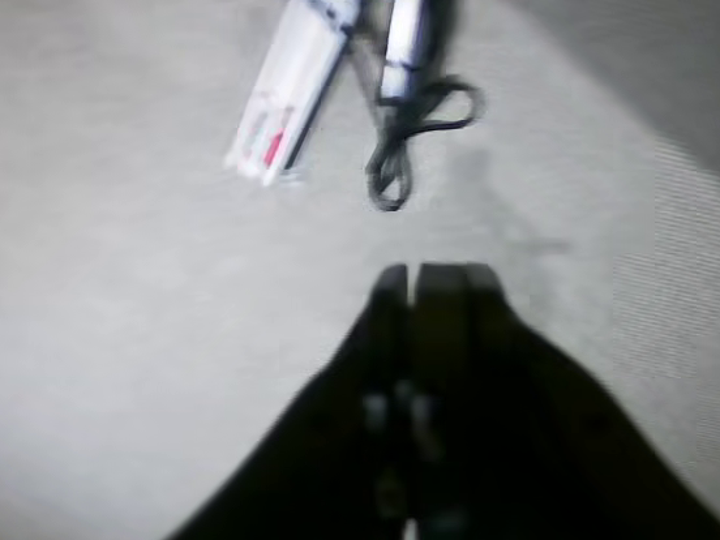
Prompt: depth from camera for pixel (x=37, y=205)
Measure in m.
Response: 0.240 m

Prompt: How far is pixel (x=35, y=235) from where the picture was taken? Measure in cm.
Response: 24.4 cm

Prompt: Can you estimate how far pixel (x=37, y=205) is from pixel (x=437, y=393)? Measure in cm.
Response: 18.9 cm

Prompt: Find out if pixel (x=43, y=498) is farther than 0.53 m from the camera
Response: no

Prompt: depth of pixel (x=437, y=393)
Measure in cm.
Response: 8.9 cm

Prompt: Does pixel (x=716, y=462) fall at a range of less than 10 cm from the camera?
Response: no

